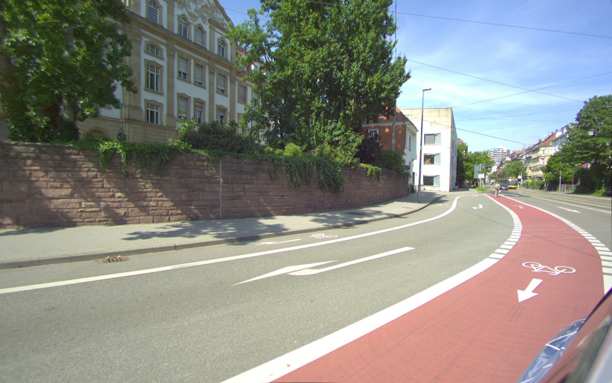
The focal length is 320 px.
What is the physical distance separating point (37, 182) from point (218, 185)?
5244 millimetres

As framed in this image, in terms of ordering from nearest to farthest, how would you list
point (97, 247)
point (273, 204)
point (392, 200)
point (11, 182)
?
point (97, 247) < point (11, 182) < point (273, 204) < point (392, 200)

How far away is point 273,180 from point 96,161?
6280 mm

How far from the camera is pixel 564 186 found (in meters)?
72.1

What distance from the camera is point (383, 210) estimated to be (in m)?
17.0

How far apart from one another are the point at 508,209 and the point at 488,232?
11.4 m

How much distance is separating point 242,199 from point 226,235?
360 centimetres

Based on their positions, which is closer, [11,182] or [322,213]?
[11,182]

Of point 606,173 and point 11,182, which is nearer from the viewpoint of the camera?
point 11,182

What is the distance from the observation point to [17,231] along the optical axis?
27.9ft

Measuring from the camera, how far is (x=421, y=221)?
1338 centimetres

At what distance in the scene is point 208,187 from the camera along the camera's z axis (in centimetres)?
1155

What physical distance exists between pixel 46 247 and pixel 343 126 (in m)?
16.7

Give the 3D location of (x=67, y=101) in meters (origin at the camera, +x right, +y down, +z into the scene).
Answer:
(-7.48, -2.66, 10.12)

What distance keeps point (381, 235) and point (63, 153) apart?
32.1 feet

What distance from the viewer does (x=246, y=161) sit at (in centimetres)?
1245

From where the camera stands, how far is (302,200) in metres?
14.6

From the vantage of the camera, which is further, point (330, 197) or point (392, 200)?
point (392, 200)

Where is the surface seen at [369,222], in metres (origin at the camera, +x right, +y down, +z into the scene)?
(2.86, 1.39, 13.30)

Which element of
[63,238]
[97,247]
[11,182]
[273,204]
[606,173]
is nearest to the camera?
[97,247]

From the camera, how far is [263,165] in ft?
42.4

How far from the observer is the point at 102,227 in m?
9.46

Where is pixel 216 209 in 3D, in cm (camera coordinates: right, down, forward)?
(-317, 78, 1175)
